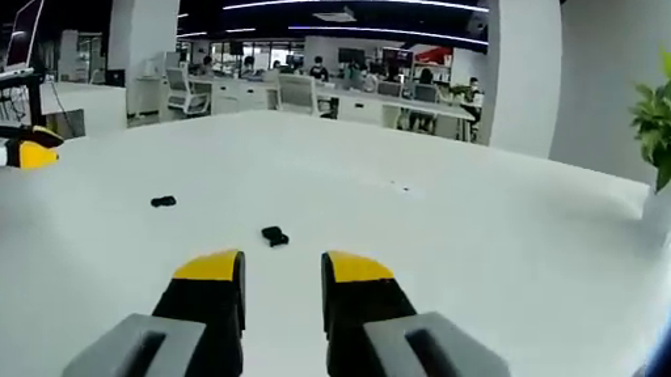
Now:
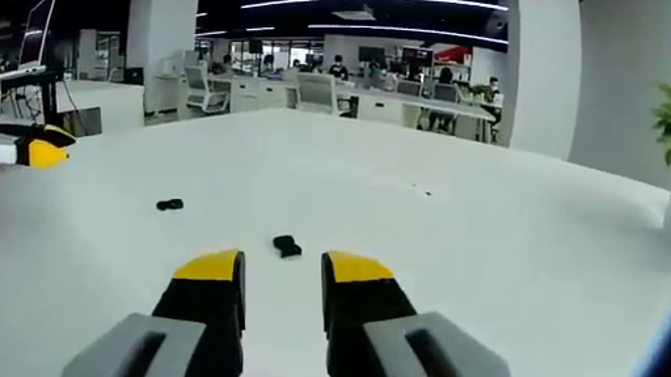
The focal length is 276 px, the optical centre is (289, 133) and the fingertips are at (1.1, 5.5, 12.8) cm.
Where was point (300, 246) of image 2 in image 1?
[288, 236]
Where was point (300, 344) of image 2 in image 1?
[299, 343]
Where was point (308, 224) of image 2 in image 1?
[297, 219]
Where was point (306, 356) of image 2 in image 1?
[304, 355]
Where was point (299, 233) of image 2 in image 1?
[286, 224]
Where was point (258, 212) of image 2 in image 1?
[246, 210]
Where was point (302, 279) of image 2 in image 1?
[298, 274]
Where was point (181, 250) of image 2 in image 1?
[178, 250]
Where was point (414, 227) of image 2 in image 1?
[400, 222]
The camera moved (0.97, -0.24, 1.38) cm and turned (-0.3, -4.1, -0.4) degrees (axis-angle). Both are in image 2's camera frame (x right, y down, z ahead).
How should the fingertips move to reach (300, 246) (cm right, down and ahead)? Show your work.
Same point in image 1: (288, 236)
Lens distortion: too large to triangulate
Estimated depth ≈ 26.5 cm
Right of the camera ≈ 1.2 cm
Down from the camera ≈ 11.6 cm
Offset = (right, down, depth) - fingertips = (1.2, 11.6, 26.5) - (1.1, 5.5, 12.8) = (0.1, 6.1, 13.7) cm
Between the fingers? no
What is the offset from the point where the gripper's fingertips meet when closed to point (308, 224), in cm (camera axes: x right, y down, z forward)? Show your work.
Same point in image 1: (297, 219)
Lens distortion: small
Corrected for the turn = (297, 219) rotated by (0.3, 4.1, 0.4) degrees = (316, 218)
Shift in x = 316 - 308 = 8 px, too small to triangulate
Estimated depth ≈ 30.9 cm
Right of the camera ≈ 2.3 cm
Down from the camera ≈ 10.7 cm
Offset = (right, down, depth) - fingertips = (2.3, 10.7, 30.9) - (1.1, 5.5, 12.8) = (1.2, 5.2, 18.1) cm
Between the fingers? no
